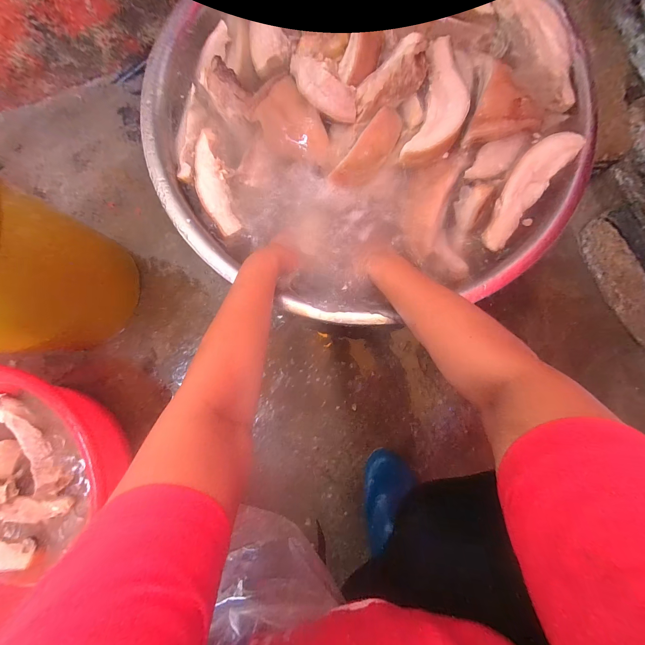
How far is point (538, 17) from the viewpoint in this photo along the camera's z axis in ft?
1.329

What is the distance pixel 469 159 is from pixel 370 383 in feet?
1.338

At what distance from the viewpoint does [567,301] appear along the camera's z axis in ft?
1.732

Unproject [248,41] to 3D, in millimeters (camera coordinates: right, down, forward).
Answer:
(-118, -448, 439)

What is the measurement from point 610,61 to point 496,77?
315 millimetres

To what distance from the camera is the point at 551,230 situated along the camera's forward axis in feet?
1.273

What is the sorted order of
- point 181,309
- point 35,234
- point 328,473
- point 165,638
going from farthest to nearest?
point 181,309
point 328,473
point 35,234
point 165,638

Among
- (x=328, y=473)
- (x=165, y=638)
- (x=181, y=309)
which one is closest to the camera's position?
(x=165, y=638)

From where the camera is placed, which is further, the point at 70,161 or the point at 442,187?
the point at 70,161

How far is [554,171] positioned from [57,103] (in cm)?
99.0

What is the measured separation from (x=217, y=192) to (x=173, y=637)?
0.466 metres

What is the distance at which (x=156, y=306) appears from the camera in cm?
58.1

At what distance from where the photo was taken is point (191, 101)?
17.38 inches

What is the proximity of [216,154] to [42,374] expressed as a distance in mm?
628

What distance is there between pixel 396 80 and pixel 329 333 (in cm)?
41.3

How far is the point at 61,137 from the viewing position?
24.14 inches

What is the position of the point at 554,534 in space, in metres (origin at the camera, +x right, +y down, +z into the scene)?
(0.126, 0.116, 0.151)

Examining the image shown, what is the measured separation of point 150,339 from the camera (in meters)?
0.575

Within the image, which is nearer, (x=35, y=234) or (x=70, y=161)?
(x=35, y=234)

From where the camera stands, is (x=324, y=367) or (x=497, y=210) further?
(x=324, y=367)

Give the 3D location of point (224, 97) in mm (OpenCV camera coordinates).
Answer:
(-151, -348, 426)

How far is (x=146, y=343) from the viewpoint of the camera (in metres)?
0.575

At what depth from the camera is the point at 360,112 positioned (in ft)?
1.347
